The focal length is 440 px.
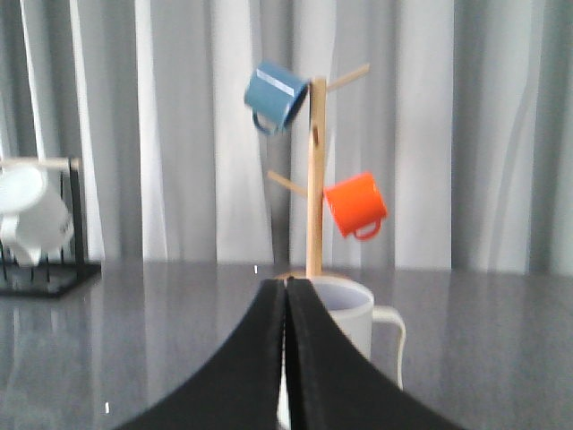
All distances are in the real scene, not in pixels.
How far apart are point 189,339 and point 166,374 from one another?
7.0 centimetres

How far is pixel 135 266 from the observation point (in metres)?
0.76

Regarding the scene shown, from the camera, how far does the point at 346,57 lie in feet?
2.36

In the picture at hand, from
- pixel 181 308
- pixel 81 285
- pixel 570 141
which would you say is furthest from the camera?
pixel 570 141

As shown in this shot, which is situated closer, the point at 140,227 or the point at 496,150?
the point at 496,150

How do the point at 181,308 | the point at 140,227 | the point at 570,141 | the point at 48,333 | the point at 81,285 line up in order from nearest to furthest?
the point at 48,333
the point at 181,308
the point at 81,285
the point at 570,141
the point at 140,227

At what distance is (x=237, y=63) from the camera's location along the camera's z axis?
73.6cm

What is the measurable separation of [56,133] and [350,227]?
556mm

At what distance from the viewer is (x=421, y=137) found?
0.72 m

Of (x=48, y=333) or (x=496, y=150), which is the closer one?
(x=48, y=333)

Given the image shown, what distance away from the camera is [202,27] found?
74.7 cm

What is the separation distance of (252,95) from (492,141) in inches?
15.94

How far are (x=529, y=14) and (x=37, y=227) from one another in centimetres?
76.7

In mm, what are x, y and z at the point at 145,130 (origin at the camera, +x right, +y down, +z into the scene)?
(-237, -127, 759)

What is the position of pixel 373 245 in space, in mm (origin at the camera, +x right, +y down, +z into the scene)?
(160, 73, 779)

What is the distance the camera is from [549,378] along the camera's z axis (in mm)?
422

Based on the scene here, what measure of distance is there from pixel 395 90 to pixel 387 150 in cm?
10.0

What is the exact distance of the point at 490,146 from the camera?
72.3cm

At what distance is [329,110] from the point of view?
2.392ft

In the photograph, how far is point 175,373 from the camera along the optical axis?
426 mm

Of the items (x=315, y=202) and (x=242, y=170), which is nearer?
(x=315, y=202)

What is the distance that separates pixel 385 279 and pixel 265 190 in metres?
0.25

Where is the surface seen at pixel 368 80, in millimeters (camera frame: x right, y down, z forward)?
(141, -207, 735)
